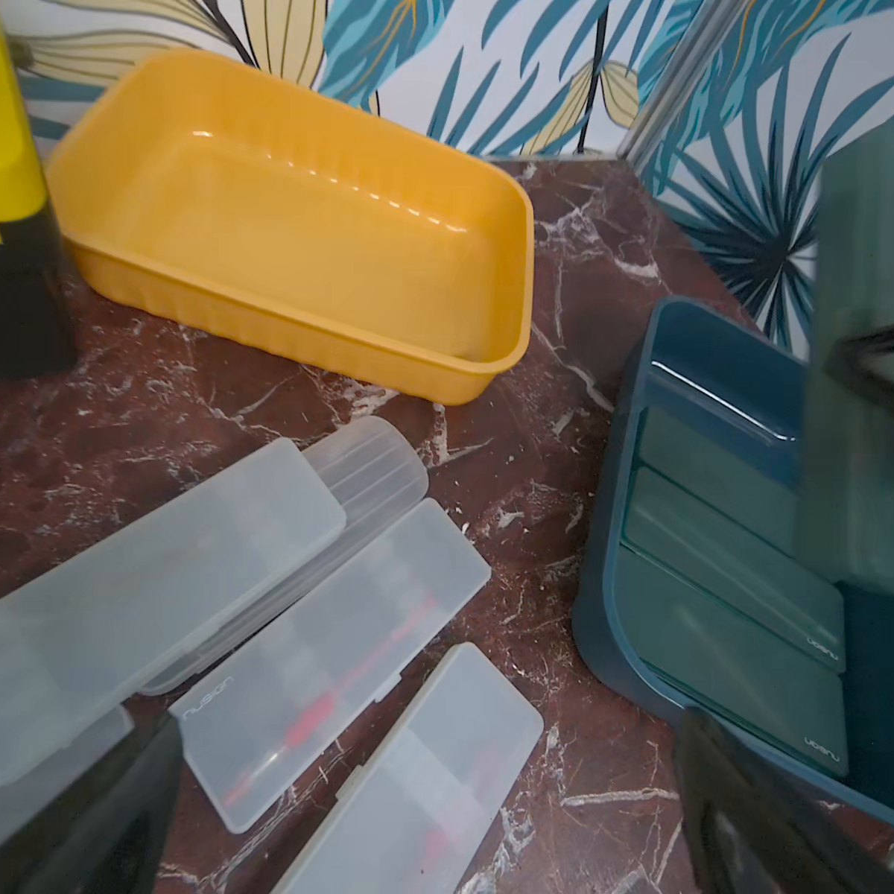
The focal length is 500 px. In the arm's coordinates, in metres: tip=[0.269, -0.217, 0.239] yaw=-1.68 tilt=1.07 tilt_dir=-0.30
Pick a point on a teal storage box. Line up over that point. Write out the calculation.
Teal storage box: at (602, 604)
Going straight down, the gripper lands at: (299, 766)
Offset right in the image ≈ 0.164 m
Offset up in the image ≈ 0.077 m
Image right, in the arm's axes = (cos(yaw), sin(yaw)) = (cos(-1.68), sin(-1.68)) = (-0.109, -0.994)
Image up, in the arm's axes = (-sin(yaw), cos(yaw)) = (0.994, -0.109)
Move = offset right × image right + offset up × image up = 0.164 × (-0.109, -0.994) + 0.077 × (0.994, -0.109) = (0.059, -0.171) m
Goal = tip + move = (0.269, -0.217) + (0.059, -0.171) = (0.328, -0.388) m
Distance to move = √(0.059² + (-0.171)²) = 0.181 m
Lined up already (within 0.02 m)? 0.181 ≥ 0.02, so no
